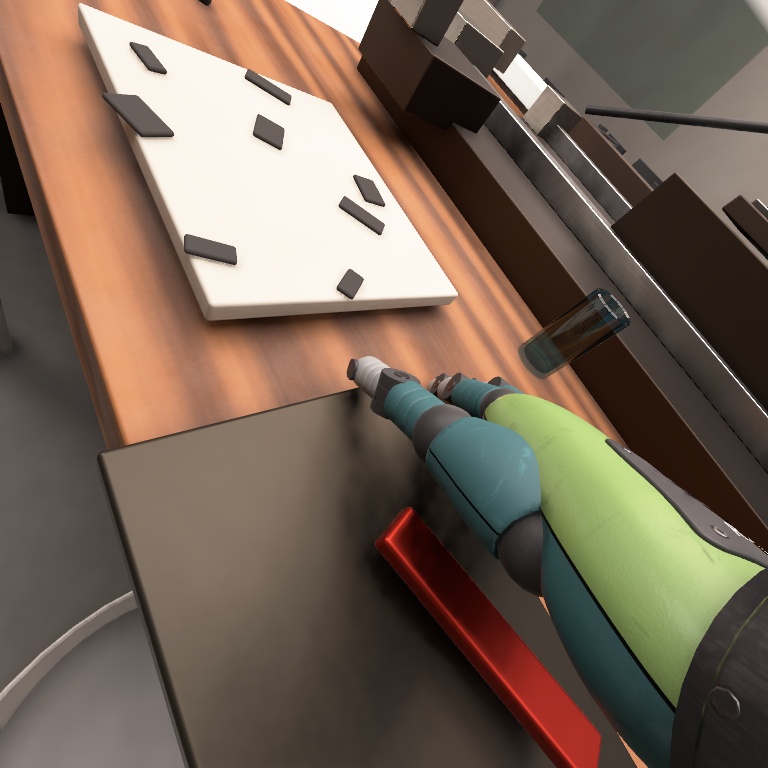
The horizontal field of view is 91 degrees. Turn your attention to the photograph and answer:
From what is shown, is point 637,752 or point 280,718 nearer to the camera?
point 637,752

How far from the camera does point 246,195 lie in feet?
0.675

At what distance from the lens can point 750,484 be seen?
31.7 centimetres

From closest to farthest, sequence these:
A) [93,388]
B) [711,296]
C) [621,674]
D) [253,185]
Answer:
[621,674] → [93,388] → [253,185] → [711,296]

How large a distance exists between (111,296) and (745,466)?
1.584 ft

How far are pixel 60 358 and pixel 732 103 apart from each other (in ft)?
8.774

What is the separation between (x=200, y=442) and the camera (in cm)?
12.8

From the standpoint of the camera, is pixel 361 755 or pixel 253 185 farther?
pixel 253 185

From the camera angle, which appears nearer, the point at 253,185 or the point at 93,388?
the point at 93,388

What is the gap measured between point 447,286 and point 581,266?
199 millimetres

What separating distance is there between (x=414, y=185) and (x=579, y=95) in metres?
2.400

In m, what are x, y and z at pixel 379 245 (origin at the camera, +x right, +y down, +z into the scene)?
(-0.003, -0.093, 0.254)

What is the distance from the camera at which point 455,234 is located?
384 mm

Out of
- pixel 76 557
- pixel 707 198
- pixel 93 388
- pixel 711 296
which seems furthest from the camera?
pixel 707 198

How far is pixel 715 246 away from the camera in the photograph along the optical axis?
1.199 feet

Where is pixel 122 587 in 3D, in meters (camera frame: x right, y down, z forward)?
(-0.477, 0.371, 0.687)

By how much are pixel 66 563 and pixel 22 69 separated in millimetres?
768

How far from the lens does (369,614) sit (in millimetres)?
129

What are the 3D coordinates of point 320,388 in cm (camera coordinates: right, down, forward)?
(-3.2, 0.2, 19.0)

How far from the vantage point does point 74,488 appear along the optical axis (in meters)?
0.723

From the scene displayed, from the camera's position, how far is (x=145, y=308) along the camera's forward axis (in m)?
0.162

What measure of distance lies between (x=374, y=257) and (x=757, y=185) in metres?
2.310

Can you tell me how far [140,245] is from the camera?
0.581 ft
